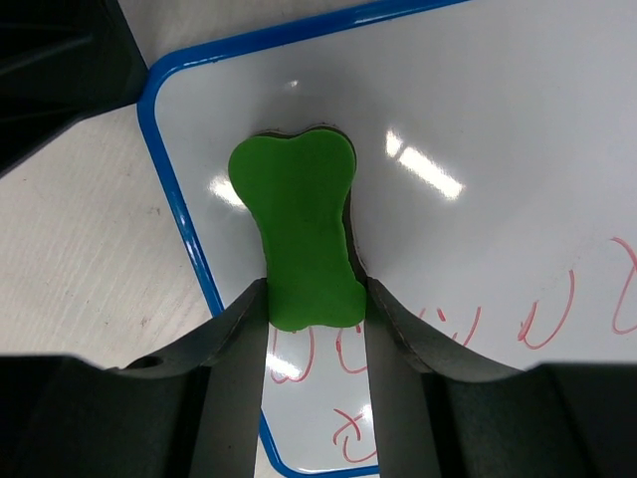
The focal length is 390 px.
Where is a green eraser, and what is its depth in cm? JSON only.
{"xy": [293, 181], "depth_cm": 14.1}
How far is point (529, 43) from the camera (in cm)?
13.7
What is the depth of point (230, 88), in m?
0.141
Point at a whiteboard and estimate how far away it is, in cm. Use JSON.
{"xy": [485, 112], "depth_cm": 14.8}
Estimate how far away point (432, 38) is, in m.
0.138
